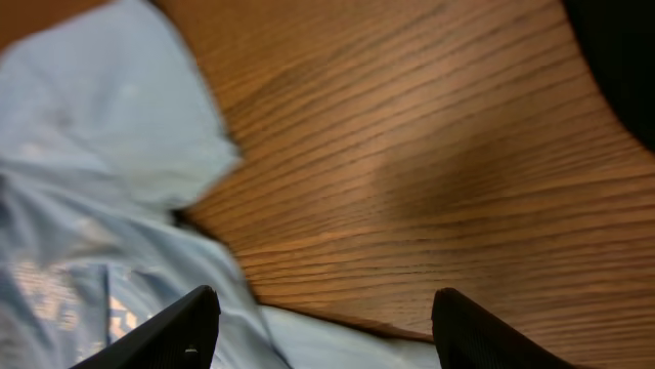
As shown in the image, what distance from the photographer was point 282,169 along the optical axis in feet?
0.805

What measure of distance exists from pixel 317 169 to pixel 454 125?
0.095 m

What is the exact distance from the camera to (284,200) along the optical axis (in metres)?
0.249

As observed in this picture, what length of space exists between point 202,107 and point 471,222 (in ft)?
0.697

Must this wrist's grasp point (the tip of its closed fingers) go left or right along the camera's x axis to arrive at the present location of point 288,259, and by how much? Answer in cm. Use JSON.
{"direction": "left", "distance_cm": 2.8}

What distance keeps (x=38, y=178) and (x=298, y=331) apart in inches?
11.94

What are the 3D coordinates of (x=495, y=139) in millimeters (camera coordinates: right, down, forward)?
(103, -26, 198)

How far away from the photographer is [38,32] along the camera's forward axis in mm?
299

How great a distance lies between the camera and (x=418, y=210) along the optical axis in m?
0.220

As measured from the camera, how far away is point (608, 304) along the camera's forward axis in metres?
0.193

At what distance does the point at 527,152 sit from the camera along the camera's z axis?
19.4 centimetres

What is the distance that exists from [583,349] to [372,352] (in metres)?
0.134

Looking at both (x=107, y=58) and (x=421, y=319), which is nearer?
(x=421, y=319)

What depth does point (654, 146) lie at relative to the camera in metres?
0.172

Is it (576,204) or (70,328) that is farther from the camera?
(70,328)

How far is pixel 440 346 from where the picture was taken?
0.090m

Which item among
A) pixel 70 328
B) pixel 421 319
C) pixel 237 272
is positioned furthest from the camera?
pixel 70 328

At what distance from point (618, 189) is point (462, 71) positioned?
10.8 cm

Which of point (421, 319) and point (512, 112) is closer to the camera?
point (512, 112)

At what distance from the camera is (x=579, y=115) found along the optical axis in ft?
0.599

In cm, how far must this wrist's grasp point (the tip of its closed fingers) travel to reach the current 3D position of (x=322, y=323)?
17.7

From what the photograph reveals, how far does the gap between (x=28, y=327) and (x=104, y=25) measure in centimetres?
35.3

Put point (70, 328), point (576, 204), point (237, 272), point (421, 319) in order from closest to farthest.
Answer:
point (576, 204)
point (421, 319)
point (237, 272)
point (70, 328)

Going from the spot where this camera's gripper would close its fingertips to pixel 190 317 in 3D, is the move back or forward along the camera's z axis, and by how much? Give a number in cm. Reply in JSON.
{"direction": "back", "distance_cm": 1.8}

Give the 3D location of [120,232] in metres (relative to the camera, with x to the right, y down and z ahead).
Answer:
(-0.191, 0.046, 0.309)

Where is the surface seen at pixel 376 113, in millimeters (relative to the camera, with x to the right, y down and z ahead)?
(34, -46, 218)

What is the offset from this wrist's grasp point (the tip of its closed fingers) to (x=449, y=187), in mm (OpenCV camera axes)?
(80, -32, 116)
